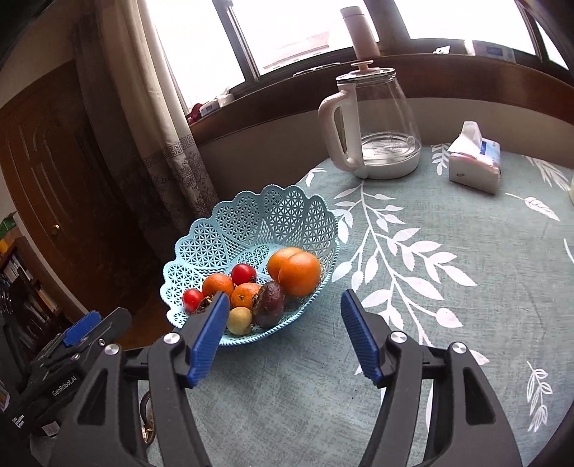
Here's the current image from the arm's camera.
The spot at (212,94) vs the spot at (450,264): is the first one farther from the camera? Return a boolean. -> True
The spot at (277,248) vs the spot at (272,105): is the first one farther from the camera? Return a boolean. -> False
The spot at (189,327) vs the spot at (230,211): is the first one farther from the camera? Return a boolean. -> False
Any idea how far the spot at (212,94) is from the spot at (230,211)? -> I get 80.9 centimetres.
The spot at (107,266) — depth? -> I'd say 122.8 centimetres.
Measure how far the spot at (450,264) and the spot at (272,105) are from each other. -> 64.5 centimetres or so.
Calculate the distance from the spot at (189,327) to the spot at (107,266). -> About 171.6 centimetres.
